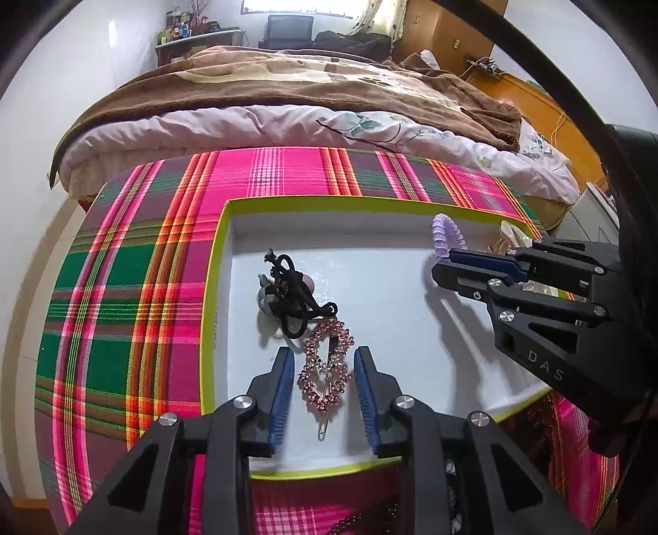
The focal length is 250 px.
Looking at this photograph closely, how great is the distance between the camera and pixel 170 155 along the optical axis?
16.39 inches

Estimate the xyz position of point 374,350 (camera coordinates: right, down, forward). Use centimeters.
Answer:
(2.7, 3.6, 13.9)

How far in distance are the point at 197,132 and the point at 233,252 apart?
0.42 metres

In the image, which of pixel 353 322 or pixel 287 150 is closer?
pixel 353 322

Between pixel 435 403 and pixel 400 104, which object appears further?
pixel 400 104

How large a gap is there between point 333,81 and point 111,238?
802mm

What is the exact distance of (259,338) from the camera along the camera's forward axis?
0.441 ft

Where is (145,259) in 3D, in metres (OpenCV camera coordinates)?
(-0.133, -0.021, 0.150)

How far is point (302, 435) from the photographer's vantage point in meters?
0.11

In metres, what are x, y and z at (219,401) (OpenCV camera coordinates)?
(-0.050, 0.052, 0.102)

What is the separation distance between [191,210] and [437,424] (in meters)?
0.21

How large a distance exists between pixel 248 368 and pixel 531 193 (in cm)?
96.9

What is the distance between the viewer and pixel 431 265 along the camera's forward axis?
180 millimetres

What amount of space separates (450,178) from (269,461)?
333 mm

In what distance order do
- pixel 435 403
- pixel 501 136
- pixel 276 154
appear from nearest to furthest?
pixel 435 403, pixel 276 154, pixel 501 136

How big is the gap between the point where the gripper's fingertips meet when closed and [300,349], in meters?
0.01

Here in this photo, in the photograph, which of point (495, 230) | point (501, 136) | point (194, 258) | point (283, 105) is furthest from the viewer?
point (501, 136)

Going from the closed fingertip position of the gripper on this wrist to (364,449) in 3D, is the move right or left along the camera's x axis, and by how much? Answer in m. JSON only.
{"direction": "right", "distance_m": 0.020}

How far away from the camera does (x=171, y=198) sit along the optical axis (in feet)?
0.61

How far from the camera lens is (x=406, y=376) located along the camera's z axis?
0.438 ft

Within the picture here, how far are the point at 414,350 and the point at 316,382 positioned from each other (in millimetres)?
62

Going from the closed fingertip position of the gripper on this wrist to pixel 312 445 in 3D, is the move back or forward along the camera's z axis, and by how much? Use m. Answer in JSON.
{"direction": "back", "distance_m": 0.023}

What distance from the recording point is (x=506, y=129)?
0.72 m

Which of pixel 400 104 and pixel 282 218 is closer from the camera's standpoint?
pixel 282 218

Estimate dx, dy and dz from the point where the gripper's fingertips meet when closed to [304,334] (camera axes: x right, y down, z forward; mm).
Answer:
(-12, -9, 7)

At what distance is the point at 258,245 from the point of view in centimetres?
16.6

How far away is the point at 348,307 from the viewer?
0.15 meters
